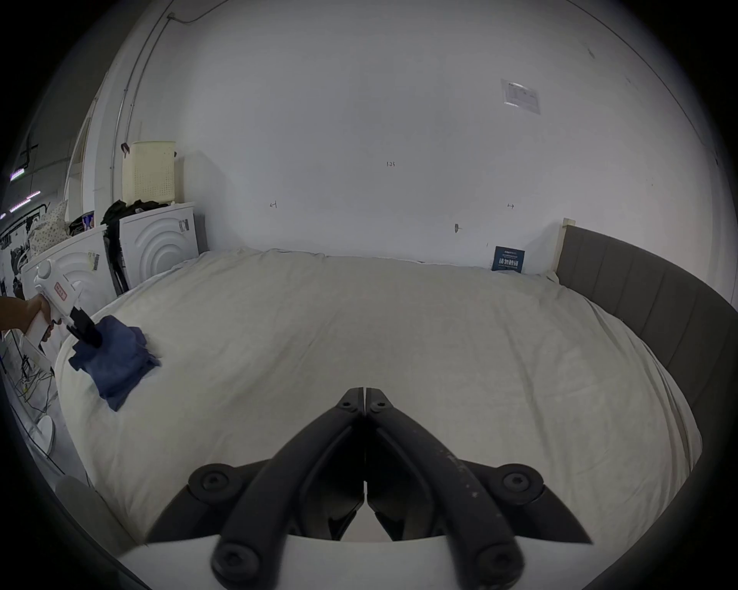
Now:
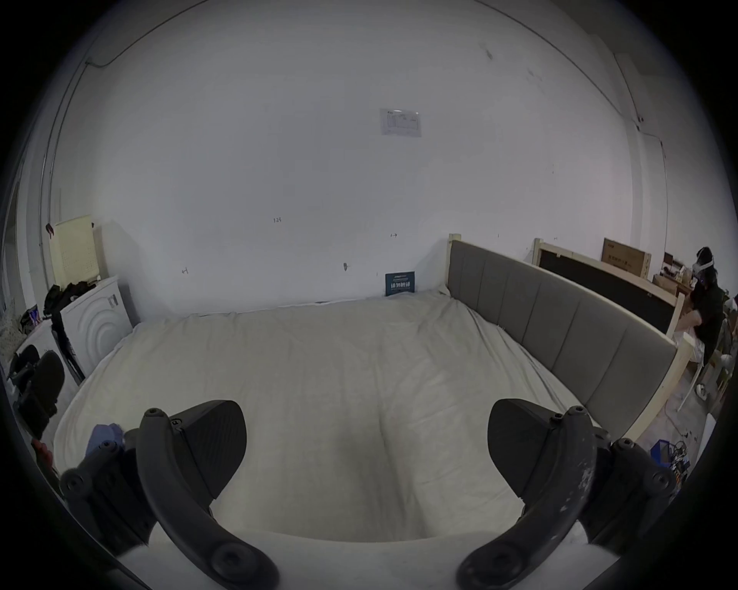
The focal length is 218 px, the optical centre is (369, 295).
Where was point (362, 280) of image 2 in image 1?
[470, 248]
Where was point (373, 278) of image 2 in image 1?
[482, 248]
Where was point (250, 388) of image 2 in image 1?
[344, 322]
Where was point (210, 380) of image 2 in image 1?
[286, 306]
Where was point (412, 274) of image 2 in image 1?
[522, 253]
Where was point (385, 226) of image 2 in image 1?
[503, 194]
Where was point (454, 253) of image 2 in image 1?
[569, 238]
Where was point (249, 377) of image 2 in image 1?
[343, 310]
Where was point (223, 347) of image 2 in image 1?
[309, 278]
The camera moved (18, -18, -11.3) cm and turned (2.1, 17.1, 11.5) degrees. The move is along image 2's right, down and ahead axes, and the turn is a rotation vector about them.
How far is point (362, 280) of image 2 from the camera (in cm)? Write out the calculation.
Match in image 1: (470, 248)
Lens distortion: too large to triangulate
Depth ≈ 122.2 cm
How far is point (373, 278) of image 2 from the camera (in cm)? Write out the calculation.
Match in image 1: (482, 248)
Lens distortion: too large to triangulate
Depth ≈ 123.0 cm
